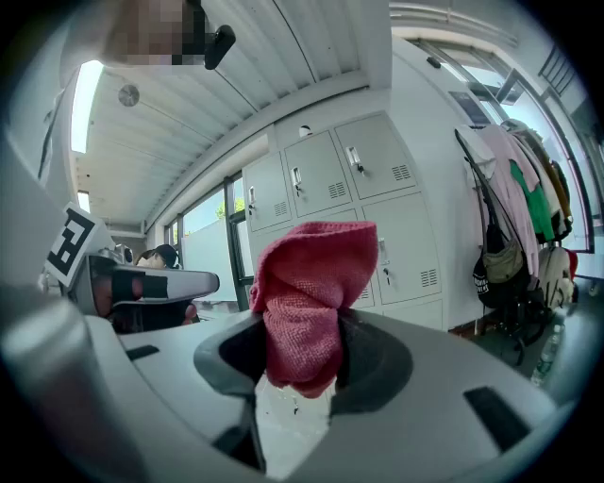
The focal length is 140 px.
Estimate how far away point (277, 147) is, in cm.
137.4
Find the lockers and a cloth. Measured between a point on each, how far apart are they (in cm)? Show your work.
Lockers: at (359, 190), depth ~ 59.2 cm
Cloth: at (307, 293), depth ~ 7.1 cm
Difference across the image ~ 35.9 cm
Depth difference = 59.2 - 7.1 = 52.1 cm
Straight-line distance = sqrt(difference across the image**2 + depth difference**2) = sqrt(35.9**2 + 52.1**2) = 63.3 cm
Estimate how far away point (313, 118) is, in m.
1.24
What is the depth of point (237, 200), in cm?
206.5
